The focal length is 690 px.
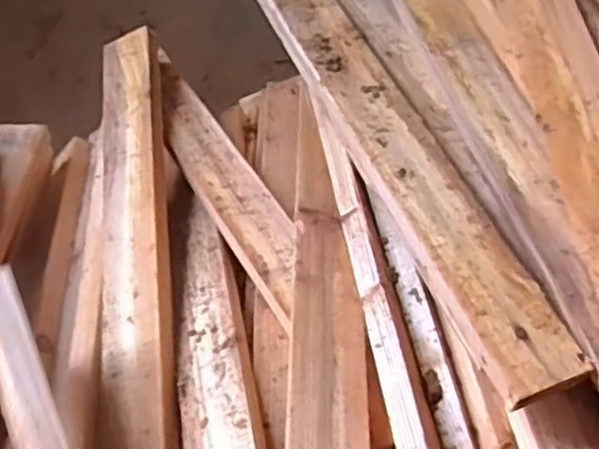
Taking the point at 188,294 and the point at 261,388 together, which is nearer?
the point at 261,388

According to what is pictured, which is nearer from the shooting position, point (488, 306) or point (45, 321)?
point (488, 306)

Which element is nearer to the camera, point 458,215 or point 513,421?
point 513,421

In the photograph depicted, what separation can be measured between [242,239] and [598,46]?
0.305 metres

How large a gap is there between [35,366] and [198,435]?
11.5 cm

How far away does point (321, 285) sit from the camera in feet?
1.686

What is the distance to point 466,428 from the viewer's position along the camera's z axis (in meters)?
0.419

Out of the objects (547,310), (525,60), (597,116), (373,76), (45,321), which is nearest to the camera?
(547,310)

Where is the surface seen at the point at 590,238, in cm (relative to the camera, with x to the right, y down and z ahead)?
(17.4, 0.9, 40.7)

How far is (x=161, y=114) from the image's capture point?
0.662 meters

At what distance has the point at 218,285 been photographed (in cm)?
55.4

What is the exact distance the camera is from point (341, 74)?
556mm

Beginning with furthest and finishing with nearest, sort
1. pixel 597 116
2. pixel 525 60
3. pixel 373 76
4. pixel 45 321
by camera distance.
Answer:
pixel 45 321 → pixel 373 76 → pixel 525 60 → pixel 597 116

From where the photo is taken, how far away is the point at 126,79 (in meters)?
0.686

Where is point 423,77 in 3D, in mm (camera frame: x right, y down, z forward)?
(103, -122, 582)

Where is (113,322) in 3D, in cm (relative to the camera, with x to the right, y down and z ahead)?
(-14.3, 7.6, 53.9)

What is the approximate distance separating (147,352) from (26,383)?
10.3 centimetres

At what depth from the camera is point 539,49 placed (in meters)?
0.501

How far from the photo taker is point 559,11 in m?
0.516

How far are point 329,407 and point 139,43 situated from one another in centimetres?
43.0

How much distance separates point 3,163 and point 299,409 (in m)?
0.435

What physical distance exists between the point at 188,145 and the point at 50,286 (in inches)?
7.16

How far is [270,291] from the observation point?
0.536 m
